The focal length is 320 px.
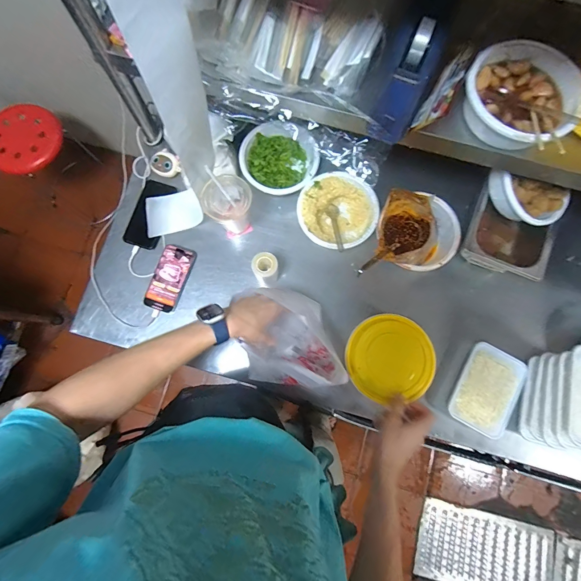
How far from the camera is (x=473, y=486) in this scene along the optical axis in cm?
133.9

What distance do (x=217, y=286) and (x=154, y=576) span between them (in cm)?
54.0

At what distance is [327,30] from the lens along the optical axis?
533 millimetres

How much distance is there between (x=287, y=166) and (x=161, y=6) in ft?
1.328

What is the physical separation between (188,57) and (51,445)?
0.486 m

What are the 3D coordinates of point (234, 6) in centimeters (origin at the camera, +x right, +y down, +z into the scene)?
(-8.5, -43.3, 49.1)

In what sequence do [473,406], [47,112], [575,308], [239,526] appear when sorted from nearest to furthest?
[239,526], [473,406], [575,308], [47,112]

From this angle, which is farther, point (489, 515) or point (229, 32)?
point (489, 515)

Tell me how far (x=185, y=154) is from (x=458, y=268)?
602mm

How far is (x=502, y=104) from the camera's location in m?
0.501

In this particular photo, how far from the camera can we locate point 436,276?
2.342 ft

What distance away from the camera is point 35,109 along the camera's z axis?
1162 millimetres

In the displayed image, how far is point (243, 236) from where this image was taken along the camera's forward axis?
0.730 m

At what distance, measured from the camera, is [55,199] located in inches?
61.72

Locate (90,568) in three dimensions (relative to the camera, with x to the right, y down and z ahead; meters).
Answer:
(-0.129, 0.179, 0.208)

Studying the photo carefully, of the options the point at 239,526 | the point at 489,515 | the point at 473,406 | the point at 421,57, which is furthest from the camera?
the point at 489,515

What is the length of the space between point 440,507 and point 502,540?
0.902ft

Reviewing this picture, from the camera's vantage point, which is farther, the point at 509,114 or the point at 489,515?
the point at 489,515

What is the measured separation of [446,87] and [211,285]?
0.553 m

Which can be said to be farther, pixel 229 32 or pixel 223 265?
pixel 223 265

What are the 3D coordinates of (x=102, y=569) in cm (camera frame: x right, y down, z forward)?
(-12.2, 18.1, 20.8)

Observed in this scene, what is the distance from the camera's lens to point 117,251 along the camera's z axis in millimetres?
718

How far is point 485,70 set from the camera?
491 millimetres
